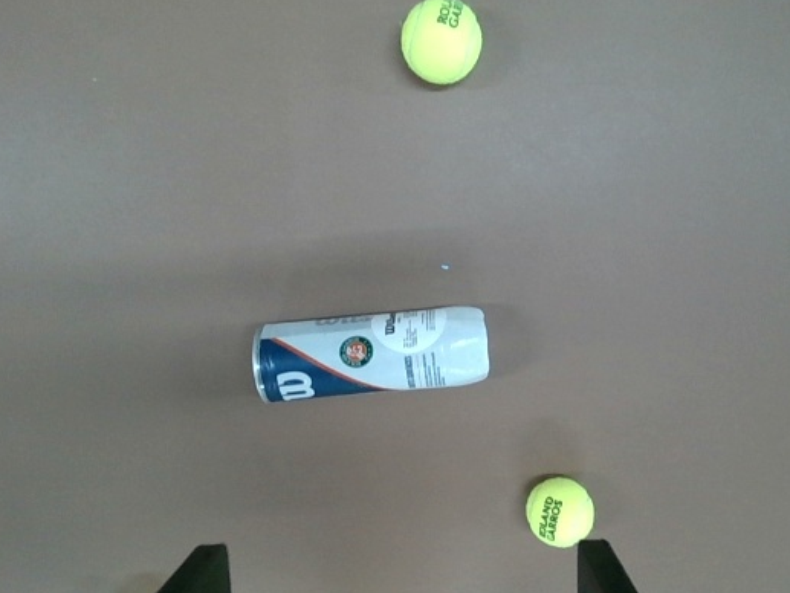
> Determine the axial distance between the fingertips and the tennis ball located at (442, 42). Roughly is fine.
Approx. 35 cm
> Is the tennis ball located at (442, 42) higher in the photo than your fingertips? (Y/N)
Y
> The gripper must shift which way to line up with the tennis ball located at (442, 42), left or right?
Right
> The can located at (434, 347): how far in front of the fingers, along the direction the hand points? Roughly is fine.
Approx. 37 cm
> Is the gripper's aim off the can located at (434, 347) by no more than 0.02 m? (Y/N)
Y
